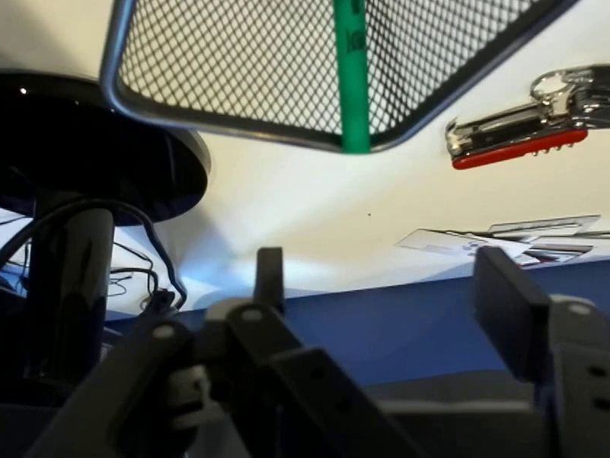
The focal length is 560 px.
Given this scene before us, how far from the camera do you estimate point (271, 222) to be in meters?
0.52

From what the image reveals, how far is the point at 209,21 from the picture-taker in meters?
0.17

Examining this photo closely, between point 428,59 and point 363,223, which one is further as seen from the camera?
point 363,223

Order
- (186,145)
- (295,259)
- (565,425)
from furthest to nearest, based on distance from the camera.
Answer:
1. (295,259)
2. (186,145)
3. (565,425)

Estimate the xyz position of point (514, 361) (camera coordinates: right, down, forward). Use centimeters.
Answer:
(5.2, 3.3, 14.3)

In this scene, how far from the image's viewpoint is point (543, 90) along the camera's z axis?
13.89 inches

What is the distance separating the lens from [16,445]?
27.1 centimetres

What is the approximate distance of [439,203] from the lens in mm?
504

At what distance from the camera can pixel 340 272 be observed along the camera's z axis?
0.68 metres

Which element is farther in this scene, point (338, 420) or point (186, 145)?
point (186, 145)

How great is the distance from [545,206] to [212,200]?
0.30 meters

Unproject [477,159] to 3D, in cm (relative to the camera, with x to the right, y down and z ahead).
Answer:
(12.2, -4.9, 40.3)

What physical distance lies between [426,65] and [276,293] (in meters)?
0.08

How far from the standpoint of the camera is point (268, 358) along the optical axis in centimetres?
10.2

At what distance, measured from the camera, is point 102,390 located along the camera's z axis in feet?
0.32

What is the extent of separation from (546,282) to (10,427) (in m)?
0.62

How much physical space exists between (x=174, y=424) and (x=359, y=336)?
2.092ft

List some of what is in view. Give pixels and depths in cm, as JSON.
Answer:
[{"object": "green pen", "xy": [350, 46], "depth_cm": 17.7}]
